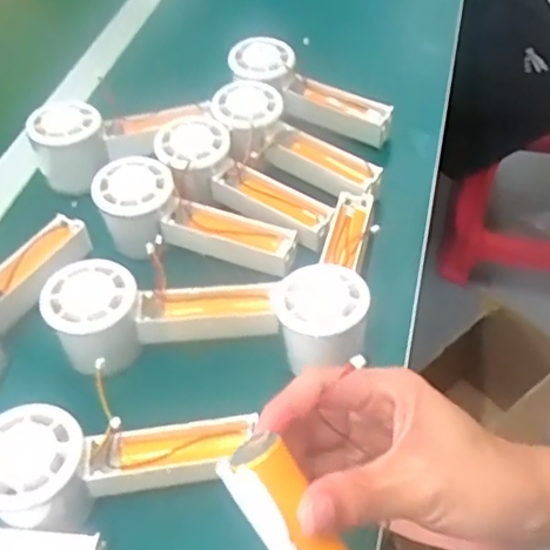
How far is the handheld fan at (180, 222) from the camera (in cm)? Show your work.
Opposite edges: (93, 176), (284, 275)
True span ≈ 16.1 cm
Span in pixels = √((284 − 93)² + (275 − 176)²) = 215 px
Focal length ≈ 660 px
Depth = focal length × true span ÷ span in pixels = 660 × 16.1 ÷ 215 = 49.4 cm
